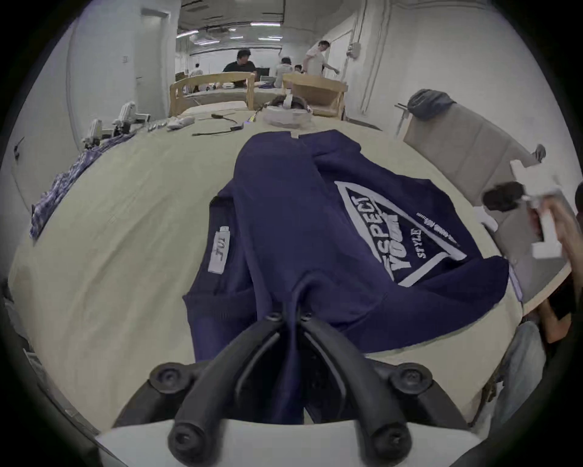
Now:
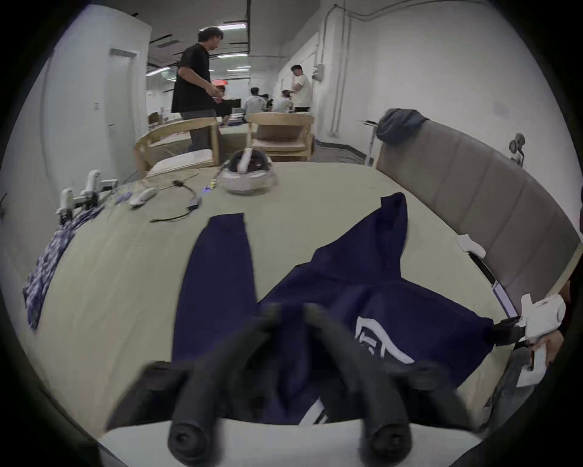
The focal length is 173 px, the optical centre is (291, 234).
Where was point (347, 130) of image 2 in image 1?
[376, 112]
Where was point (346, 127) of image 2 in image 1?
[376, 109]
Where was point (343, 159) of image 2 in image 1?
hidden
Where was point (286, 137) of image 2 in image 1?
[318, 102]
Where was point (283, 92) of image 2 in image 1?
[316, 66]
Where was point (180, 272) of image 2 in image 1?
[227, 161]
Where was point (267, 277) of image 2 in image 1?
hidden
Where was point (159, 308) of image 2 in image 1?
[199, 184]
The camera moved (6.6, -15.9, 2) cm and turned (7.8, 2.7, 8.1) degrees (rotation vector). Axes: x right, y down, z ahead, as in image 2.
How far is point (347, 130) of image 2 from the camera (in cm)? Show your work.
In image 1: (376, 112)
Lens distortion: too large to triangulate
Depth ~ 315.6 cm
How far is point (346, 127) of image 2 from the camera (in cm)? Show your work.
In image 1: (376, 109)
Lens distortion: too large to triangulate
Depth ~ 311.4 cm
